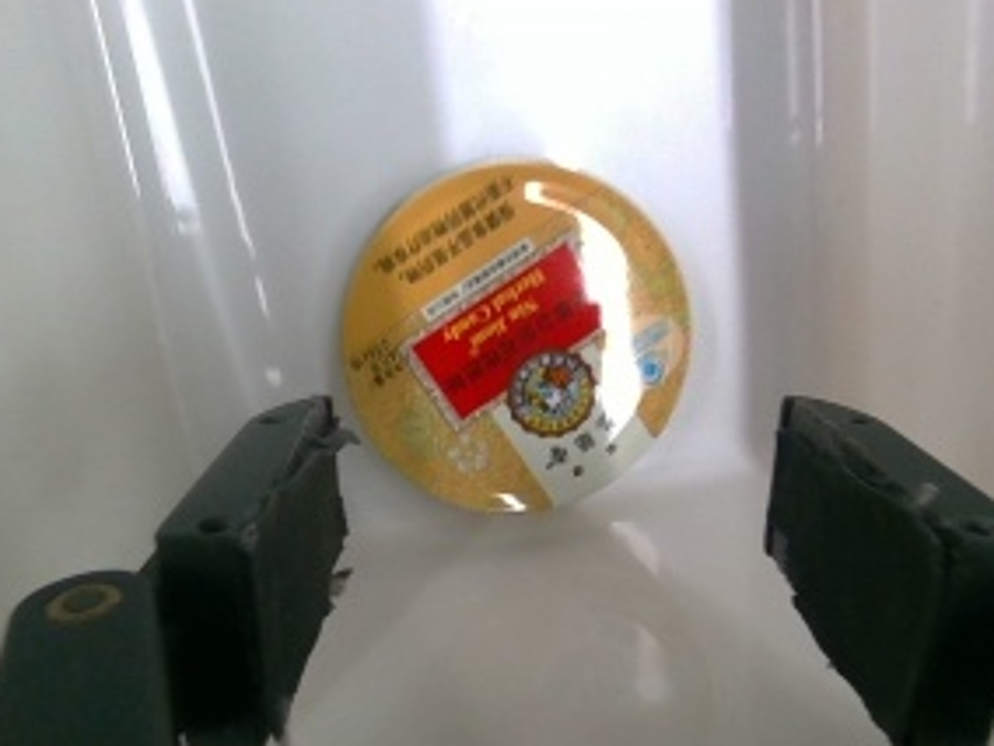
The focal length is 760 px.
Determine whether the round yellow candy tin @ (516,313) is narrower than 0.03 metres. Return a boolean. false
